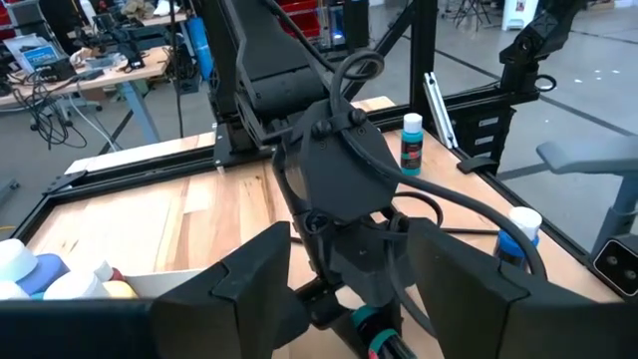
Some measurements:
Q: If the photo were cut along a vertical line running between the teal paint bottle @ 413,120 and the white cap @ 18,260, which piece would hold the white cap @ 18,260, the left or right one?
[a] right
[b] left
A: b
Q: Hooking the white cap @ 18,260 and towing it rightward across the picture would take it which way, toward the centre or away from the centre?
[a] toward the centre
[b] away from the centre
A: a
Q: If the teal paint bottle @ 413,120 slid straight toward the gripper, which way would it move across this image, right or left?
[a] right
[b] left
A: b
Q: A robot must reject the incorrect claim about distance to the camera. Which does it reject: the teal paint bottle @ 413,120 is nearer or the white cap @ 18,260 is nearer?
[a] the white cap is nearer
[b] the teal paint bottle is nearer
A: b
